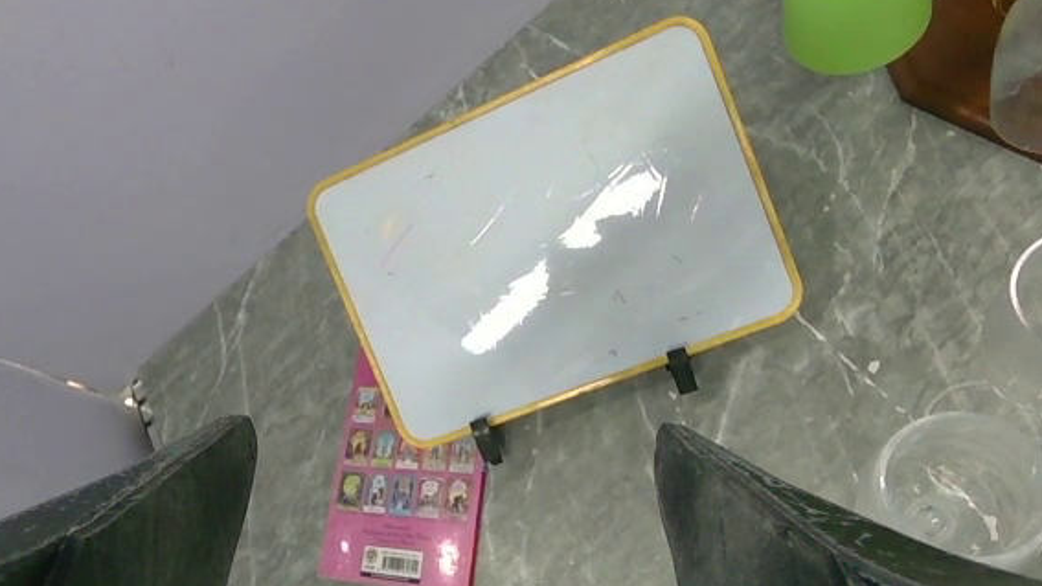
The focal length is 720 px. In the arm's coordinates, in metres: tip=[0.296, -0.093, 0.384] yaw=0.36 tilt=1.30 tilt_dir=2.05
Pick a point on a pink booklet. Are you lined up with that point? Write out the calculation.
Pink booklet: pixel (407, 502)
Spot straight below the gripper: (702, 583)
Offset right in the image ≈ -0.214 m
Offset up in the image ≈ 0.067 m
Image right, in the arm's axes = (cos(yaw), sin(yaw)) = (cos(0.36), sin(0.36)) = (0.936, 0.352)
Image up, in the arm's axes = (-sin(yaw), cos(yaw)) = (-0.352, 0.936)
Move = offset right · image right + offset up · image up = -0.214 · (0.936, 0.352) + 0.067 · (-0.352, 0.936) = (-0.224, -0.013) m
New position = tip + move = (0.296, -0.093) + (-0.224, -0.013) = (0.072, -0.106) m
Length of the move = √((-0.224)² + (-0.013)²) = 0.224 m
Lined up (within 0.02 m)? 0.224 ≥ 0.02, so no
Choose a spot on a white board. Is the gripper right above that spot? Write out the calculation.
White board: pixel (524, 258)
Spot straight below the gripper: (702, 583)
Offset right in the image ≈ -0.083 m
Offset up in the image ≈ 0.213 m
Image right, in the arm's axes = (cos(yaw), sin(yaw)) = (cos(0.36), sin(0.36)) = (0.936, 0.352)
Image up, in the arm's axes = (-sin(yaw), cos(yaw)) = (-0.352, 0.936)
Move = offset right · image right + offset up · image up = -0.083 · (0.936, 0.352) + 0.213 · (-0.352, 0.936) = (-0.153, 0.170) m
New position = tip + move = (0.296, -0.093) + (-0.153, 0.170) = (0.143, 0.077) m
Length of the move = √((-0.153)² + 0.170²) = 0.229 m
Lined up (within 0.02 m)? 0.229 ≥ 0.02, so no
